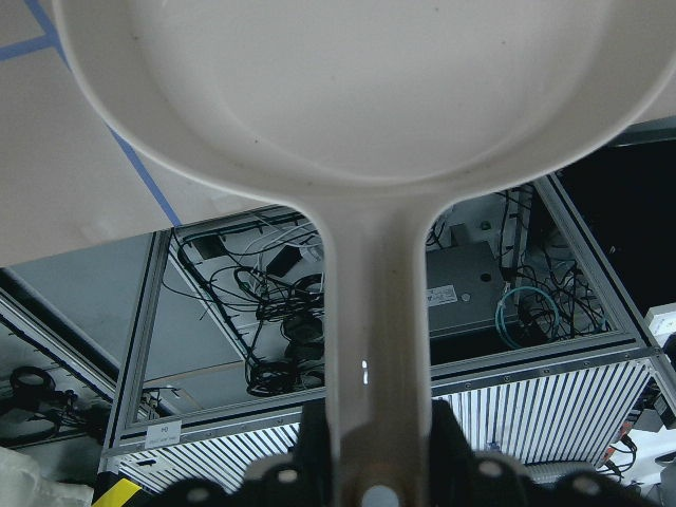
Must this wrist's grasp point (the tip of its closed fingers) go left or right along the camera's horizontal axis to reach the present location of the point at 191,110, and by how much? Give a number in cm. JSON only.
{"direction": "left", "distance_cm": 6.9}

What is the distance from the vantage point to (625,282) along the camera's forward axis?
1110mm

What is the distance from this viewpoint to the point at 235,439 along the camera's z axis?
976 millimetres

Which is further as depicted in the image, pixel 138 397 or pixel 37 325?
pixel 37 325

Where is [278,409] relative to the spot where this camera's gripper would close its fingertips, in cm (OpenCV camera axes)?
(-13.4, 25.0, 81.9)

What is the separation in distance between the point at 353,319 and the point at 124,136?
0.094 meters

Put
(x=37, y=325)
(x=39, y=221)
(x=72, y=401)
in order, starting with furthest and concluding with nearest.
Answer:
(x=72, y=401) > (x=37, y=325) > (x=39, y=221)

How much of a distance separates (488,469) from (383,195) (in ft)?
0.250

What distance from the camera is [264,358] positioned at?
1.927 meters

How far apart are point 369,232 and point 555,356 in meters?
0.933

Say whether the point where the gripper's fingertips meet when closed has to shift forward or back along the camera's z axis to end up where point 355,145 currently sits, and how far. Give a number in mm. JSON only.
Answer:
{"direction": "forward", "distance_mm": 29}

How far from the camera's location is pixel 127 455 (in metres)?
0.980

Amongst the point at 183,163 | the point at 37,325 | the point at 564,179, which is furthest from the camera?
the point at 37,325

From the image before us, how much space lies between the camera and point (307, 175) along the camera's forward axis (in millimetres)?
189

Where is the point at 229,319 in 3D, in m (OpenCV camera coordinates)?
(-0.386, 0.227, 1.730)

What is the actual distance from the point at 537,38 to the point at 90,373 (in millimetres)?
2008

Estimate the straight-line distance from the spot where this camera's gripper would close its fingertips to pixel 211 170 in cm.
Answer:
10.2

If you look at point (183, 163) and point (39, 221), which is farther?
point (39, 221)

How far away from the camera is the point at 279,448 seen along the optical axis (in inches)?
40.13

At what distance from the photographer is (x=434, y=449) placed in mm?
135

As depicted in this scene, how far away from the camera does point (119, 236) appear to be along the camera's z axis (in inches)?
22.09

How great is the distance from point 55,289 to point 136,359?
2.240 feet

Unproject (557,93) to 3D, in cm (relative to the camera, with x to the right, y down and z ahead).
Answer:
(8.2, -6.1, 18.5)

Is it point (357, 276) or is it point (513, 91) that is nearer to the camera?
point (357, 276)

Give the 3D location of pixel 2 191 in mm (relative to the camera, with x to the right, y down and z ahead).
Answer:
(-344, -65, 499)

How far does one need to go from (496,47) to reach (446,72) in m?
0.021

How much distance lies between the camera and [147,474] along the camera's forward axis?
1056 millimetres
